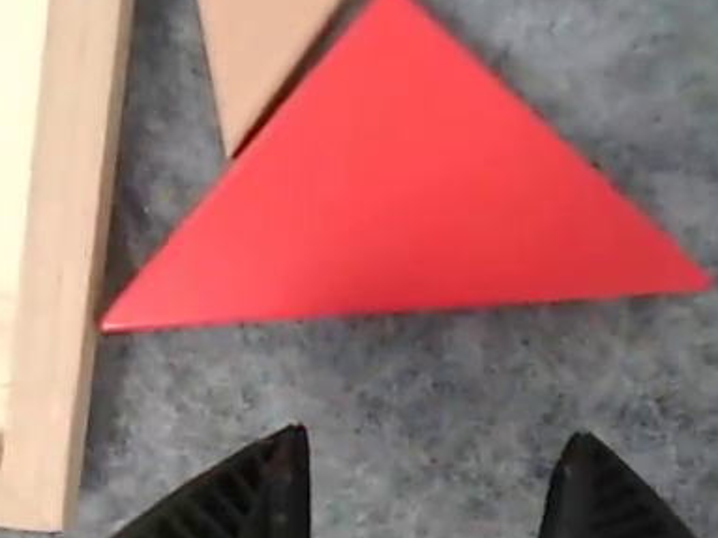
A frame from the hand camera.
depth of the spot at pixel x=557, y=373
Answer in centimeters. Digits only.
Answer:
14.4
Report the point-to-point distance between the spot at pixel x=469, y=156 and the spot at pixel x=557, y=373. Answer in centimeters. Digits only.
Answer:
4.1
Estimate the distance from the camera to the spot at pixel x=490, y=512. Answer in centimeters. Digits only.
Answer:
14.7
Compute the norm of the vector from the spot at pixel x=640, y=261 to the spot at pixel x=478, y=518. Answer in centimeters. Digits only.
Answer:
5.2
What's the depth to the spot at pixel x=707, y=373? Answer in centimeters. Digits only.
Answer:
14.5
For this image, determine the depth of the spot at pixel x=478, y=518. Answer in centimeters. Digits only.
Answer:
14.7
